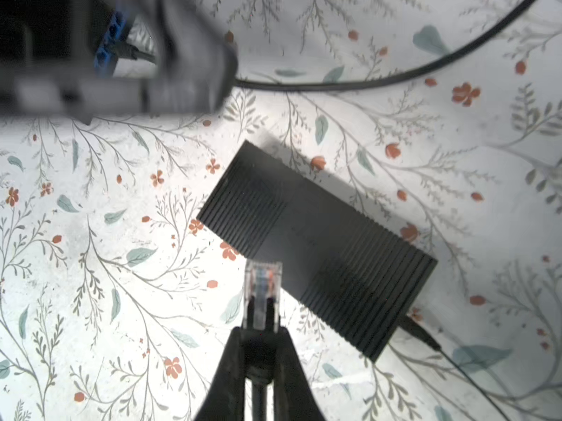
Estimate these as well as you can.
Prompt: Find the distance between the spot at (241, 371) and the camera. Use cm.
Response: The camera is 7.2cm from the spot at (241, 371).

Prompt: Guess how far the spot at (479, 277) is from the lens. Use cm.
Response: I'd estimate 16.1cm.

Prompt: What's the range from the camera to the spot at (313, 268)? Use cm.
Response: The spot at (313, 268) sits about 15.0cm away.

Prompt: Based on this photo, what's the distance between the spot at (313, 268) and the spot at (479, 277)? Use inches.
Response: It's about 4.1in.

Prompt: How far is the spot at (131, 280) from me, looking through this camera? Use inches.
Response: 7.7in.

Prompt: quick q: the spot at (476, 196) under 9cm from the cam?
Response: No

